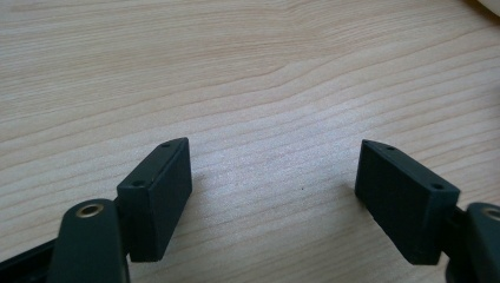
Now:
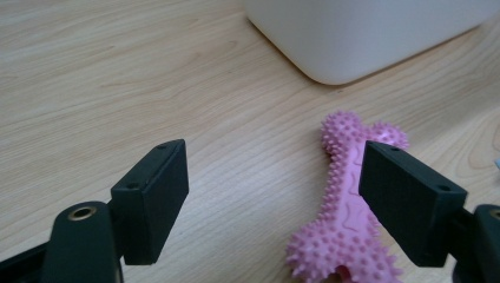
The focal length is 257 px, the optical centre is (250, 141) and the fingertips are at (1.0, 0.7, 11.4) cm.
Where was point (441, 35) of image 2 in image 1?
out of view
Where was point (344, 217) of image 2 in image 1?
out of view
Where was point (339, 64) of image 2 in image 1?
out of view
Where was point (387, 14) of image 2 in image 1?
out of view
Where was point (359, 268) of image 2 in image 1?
out of view
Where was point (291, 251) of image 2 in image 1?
out of view
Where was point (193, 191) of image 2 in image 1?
[318, 133]
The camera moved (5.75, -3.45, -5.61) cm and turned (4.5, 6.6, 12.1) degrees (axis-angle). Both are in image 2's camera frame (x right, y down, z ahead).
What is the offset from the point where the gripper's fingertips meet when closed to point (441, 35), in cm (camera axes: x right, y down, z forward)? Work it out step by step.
In image 1: out of view, so can't triangulate
Depth ~ 24.2 cm
Right of the camera ~ 18.3 cm
Down from the camera ~ -10.1 cm
Offset = (right, down, depth) - fingertips = (18.3, -10.1, 24.2) - (1.0, 0.7, 11.4) = (17.3, -10.8, 12.8) cm
Is that point where the fingertips would close? no
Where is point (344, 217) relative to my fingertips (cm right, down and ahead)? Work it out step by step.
In image 1: out of view, so can't triangulate
Depth ~ 13.7 cm
Right of the camera = (x - centre x) * depth / focal length = (344 - 250) * 13.7 / 257 = 5.0 cm
Down from the camera = (y - centre y) * depth / focal length = (217 - 141) * 13.7 / 257 = 4.1 cm
Offset = (right, down, depth) - fingertips = (5.0, 4.1, 13.7) - (1.0, 0.7, 11.4) = (4.0, 3.4, 2.3) cm
Is that point where the fingertips would close? no
